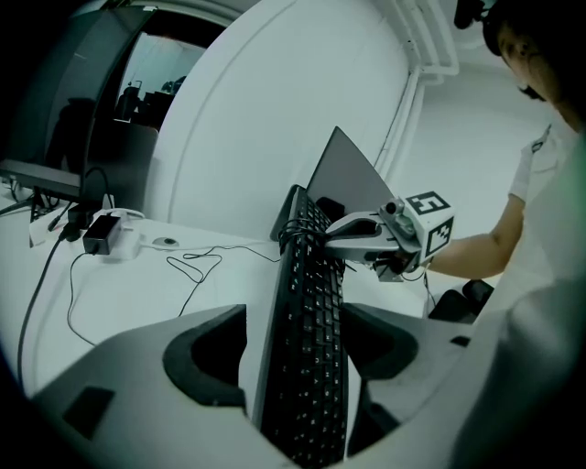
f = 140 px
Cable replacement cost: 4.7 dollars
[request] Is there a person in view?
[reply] Yes, on the right
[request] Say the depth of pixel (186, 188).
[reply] 396 mm
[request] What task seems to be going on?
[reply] Handling a keyboard and its cable with two grippers
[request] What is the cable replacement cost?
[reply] 4.7 dollars
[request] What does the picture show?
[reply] A wide-angle view from a gripper holding a black keyboard over a white table, with another gripper near the keyboard's far end and a person at the right.
